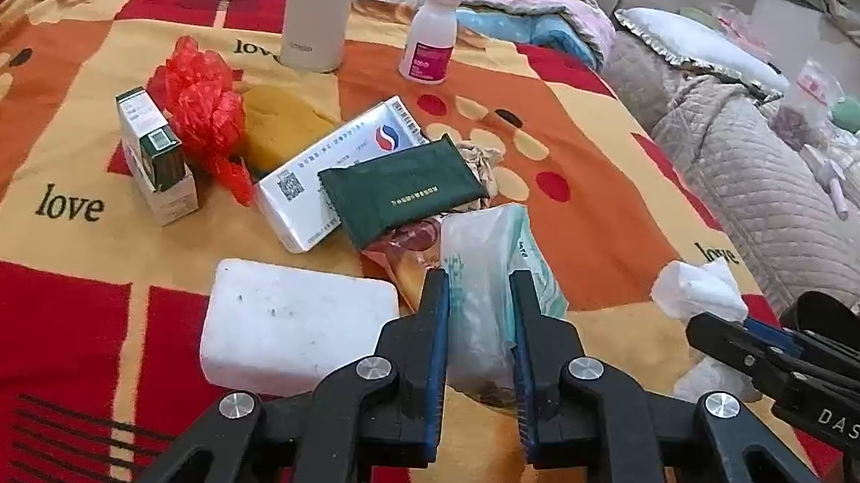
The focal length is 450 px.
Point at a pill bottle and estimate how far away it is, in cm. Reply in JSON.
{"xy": [436, 28], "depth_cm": 42.1}
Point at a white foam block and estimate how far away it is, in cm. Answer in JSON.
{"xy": [298, 326], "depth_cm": 17.2}
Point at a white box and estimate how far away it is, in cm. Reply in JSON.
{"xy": [326, 160], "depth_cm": 25.0}
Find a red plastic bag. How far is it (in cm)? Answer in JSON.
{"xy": [203, 108], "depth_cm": 22.1}
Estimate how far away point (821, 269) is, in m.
0.720
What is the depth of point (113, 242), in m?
0.192
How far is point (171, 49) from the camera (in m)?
0.354
